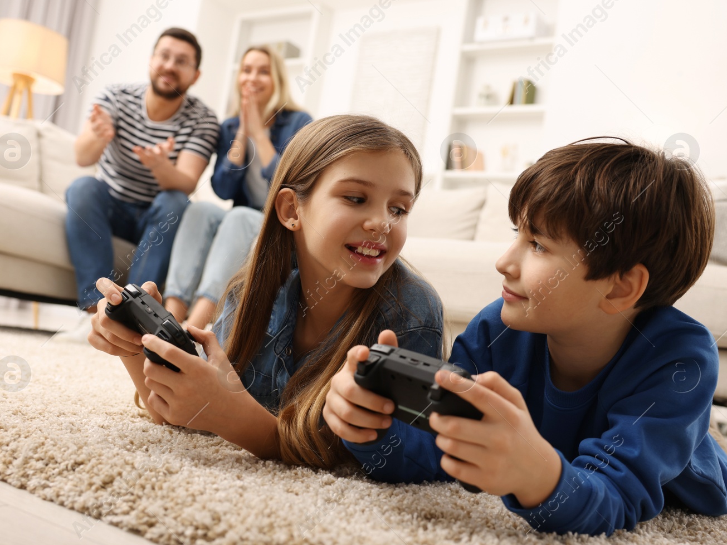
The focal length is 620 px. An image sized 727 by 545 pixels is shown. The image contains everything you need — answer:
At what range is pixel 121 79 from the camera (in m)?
4.41

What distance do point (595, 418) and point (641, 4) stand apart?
2.94 meters

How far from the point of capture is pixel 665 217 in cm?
76

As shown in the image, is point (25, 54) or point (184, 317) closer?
point (184, 317)

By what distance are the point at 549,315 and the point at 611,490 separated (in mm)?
216

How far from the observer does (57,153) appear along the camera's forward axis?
2.86 meters

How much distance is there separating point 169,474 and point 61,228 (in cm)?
170

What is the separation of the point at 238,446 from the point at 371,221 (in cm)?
35

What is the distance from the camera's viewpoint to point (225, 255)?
5.59ft

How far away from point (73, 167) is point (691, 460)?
285cm

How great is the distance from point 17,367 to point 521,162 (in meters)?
2.95

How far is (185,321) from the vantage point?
1.87 metres

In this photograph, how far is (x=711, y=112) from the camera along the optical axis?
2.92 metres

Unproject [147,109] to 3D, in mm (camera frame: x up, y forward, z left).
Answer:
(560, 2112, 742)

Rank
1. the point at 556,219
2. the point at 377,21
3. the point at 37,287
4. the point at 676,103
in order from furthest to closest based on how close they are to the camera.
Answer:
the point at 377,21, the point at 676,103, the point at 37,287, the point at 556,219

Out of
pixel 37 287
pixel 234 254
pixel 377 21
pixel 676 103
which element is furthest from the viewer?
pixel 377 21

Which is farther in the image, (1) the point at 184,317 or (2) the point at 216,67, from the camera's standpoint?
(2) the point at 216,67

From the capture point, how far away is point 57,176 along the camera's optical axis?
9.24 ft

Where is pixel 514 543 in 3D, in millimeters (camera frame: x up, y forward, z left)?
(-241, 561, -134)

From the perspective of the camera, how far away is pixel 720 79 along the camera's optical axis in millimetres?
2925

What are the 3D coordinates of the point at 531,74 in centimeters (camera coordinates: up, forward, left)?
(113, 358, -96)

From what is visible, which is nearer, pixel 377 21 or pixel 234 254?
pixel 234 254

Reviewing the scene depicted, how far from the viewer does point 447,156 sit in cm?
369
